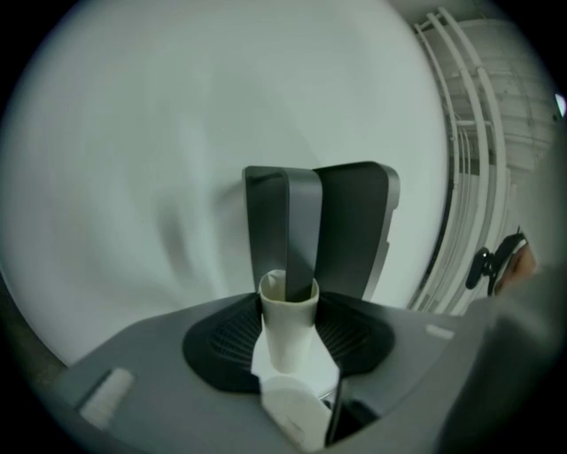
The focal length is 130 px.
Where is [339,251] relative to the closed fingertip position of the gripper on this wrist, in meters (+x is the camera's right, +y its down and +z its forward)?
(0.045, -0.030, 0.012)

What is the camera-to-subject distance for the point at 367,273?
0.094 m

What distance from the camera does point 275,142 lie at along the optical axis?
11.9cm

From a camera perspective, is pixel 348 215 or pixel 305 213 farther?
pixel 348 215

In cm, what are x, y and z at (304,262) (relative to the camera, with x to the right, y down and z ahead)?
(1.1, 2.0, 7.3)

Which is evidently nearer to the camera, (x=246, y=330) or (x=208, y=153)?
(x=246, y=330)

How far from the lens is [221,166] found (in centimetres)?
10.8

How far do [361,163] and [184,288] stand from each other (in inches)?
8.05

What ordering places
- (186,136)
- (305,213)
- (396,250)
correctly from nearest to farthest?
(305,213)
(186,136)
(396,250)

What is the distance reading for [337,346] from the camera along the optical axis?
0.064 meters

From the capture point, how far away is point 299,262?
0.236ft

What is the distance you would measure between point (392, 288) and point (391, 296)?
3.6cm

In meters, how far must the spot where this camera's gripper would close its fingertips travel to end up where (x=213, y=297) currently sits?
0.096

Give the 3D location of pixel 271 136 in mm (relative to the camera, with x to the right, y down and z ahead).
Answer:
(-13, -88, 117)

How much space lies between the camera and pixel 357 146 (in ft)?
0.491

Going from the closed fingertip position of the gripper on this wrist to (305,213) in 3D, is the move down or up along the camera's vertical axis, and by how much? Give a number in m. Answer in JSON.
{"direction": "up", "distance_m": 0.060}

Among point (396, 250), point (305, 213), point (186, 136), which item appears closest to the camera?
point (305, 213)

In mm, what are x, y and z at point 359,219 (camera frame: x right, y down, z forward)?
(59, -6, 98)

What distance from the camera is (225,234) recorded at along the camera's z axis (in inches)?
4.88

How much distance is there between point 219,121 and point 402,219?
30.7cm

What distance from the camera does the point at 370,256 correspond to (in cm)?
9.1

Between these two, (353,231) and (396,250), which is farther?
(396,250)

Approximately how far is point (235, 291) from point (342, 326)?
121 millimetres

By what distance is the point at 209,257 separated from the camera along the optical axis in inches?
4.82

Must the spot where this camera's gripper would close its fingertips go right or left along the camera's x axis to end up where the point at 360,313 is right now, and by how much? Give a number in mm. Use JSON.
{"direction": "right", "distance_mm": 30}

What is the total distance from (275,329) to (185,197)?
13.2 cm

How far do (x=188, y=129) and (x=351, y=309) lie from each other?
0.598ft
